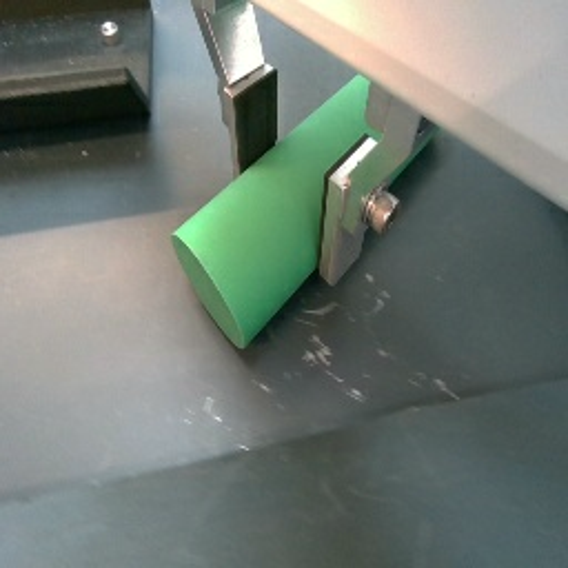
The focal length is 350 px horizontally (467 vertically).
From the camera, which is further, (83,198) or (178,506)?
(83,198)

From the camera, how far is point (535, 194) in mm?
177

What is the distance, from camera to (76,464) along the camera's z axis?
12.2 centimetres

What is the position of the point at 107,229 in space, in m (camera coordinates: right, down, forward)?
(-0.080, -0.019, 0.162)

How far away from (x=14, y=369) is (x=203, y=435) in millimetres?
78

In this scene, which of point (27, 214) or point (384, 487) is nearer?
point (384, 487)

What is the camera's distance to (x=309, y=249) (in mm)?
138

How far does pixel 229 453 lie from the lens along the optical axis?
0.408ft

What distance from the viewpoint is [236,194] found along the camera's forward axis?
0.437 feet

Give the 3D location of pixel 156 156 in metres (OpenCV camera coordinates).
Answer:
(-0.064, -0.050, 0.182)

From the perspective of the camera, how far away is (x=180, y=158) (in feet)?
0.596

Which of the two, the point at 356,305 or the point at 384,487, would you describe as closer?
the point at 384,487

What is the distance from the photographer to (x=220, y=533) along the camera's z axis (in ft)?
0.288

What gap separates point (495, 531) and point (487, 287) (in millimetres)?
95

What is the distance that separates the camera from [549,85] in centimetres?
5.6

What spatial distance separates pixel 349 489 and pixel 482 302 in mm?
97

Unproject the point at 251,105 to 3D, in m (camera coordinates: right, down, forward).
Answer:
(-0.010, -0.053, 0.137)

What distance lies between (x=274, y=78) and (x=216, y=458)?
0.112 metres

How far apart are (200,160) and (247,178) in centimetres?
5.5

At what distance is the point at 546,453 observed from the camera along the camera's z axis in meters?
0.099

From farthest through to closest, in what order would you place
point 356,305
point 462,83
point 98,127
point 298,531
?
point 98,127 > point 356,305 > point 298,531 > point 462,83

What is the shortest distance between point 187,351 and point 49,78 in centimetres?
10.6

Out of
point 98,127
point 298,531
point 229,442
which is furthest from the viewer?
point 98,127
